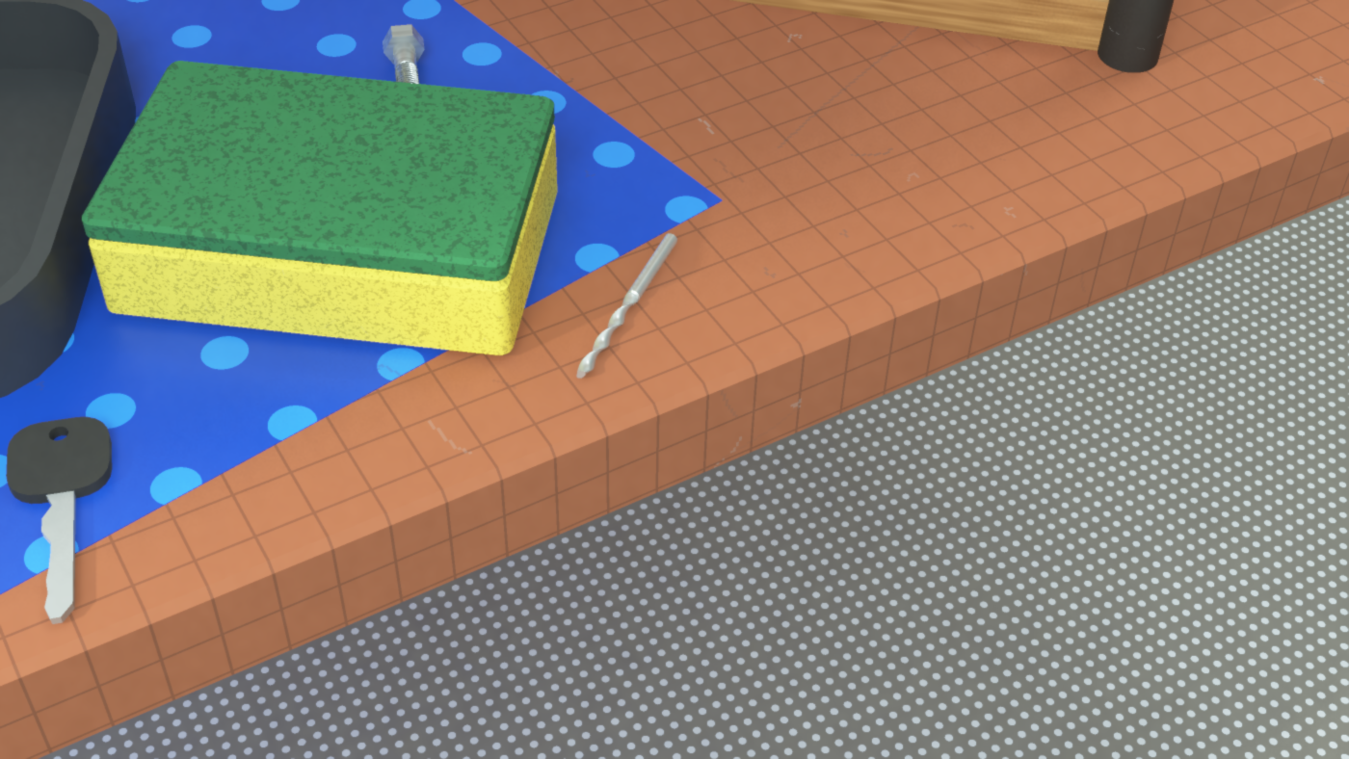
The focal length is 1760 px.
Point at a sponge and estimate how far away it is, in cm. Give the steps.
Pixel: (329, 207)
Edges: (103, 179), (547, 228)
Span in pixels = sqrt((547 - 103)**2 + (228 - 179)**2) = 447 px
True span ~ 9.9 cm
Depth = focal length * true span / span in pixels = 1760 * 9.9 / 447 = 39.0 cm
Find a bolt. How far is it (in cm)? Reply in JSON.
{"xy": [404, 51], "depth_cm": 46.2}
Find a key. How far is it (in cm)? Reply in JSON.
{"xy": [60, 486], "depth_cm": 36.0}
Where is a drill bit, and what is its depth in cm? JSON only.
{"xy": [628, 301], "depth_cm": 40.4}
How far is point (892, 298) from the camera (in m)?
0.41
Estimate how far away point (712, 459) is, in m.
0.41
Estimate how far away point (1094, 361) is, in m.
1.38
